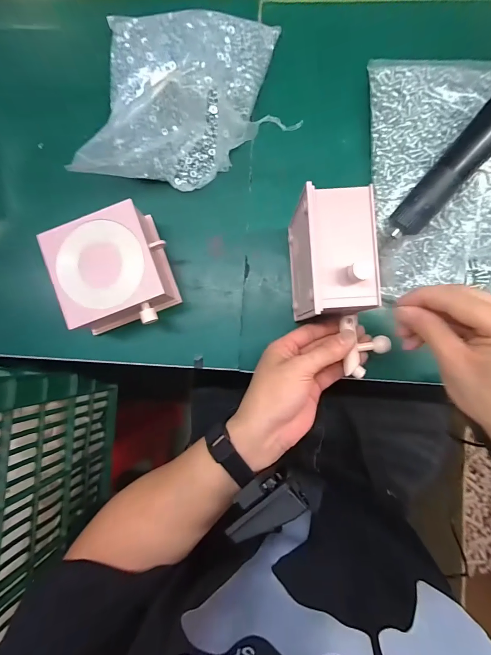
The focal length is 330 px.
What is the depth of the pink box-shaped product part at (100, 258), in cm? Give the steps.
Edge pixels: (106, 207), (146, 324)
True span ≈ 13.3 cm
Span in pixels = √((146 - 106)² + (324 - 207)²) = 124 px
Distance from the camera = focal length × true span / span in pixels = 330 × 13.3 / 124 = 35.4 cm
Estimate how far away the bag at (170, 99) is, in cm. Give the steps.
Edge pixels: (67, 168), (279, 27)
True span ≈ 27.8 cm
Span in pixels = √((279 - 67)² + (168 - 27)²) = 255 px
Distance from the camera = focal length × true span / span in pixels = 330 × 27.8 / 255 = 36.0 cm
